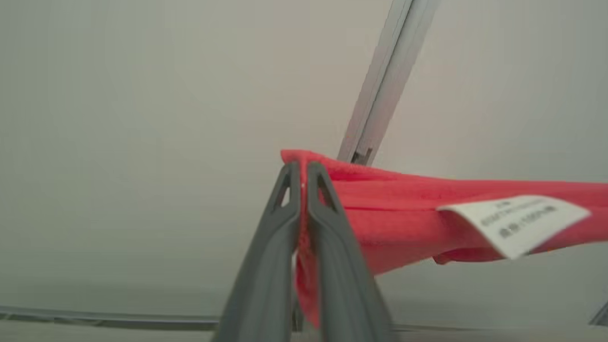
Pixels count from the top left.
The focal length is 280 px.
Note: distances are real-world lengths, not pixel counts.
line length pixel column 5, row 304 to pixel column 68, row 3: 55.9 cm
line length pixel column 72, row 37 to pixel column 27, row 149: 18.3 cm
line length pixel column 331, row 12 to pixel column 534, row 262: 72.1 cm
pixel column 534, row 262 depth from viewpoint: 64.5 cm
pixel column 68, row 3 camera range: 32.6 cm
